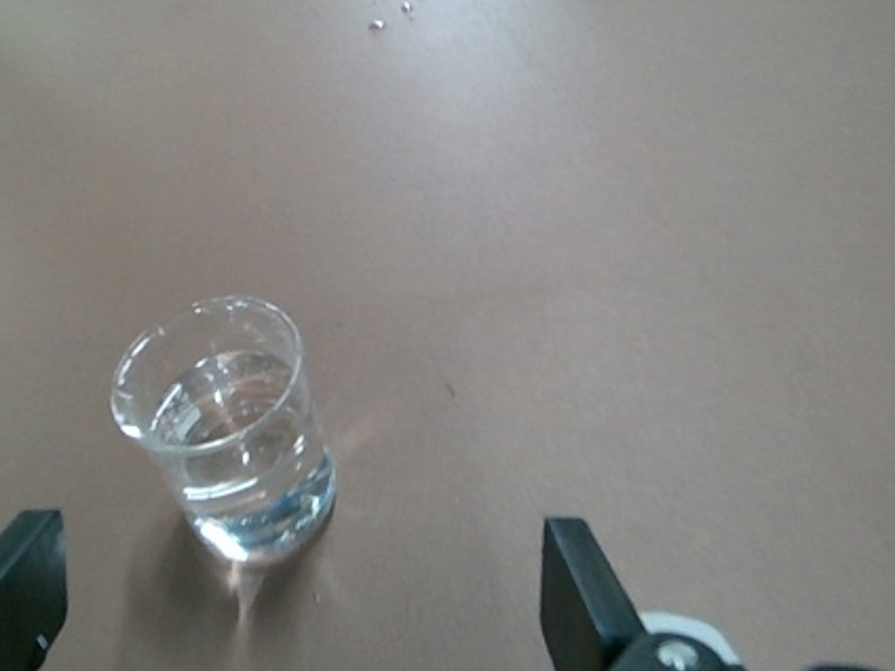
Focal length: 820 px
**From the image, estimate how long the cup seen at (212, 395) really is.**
7.1 cm

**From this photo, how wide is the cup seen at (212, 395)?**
4.2 cm

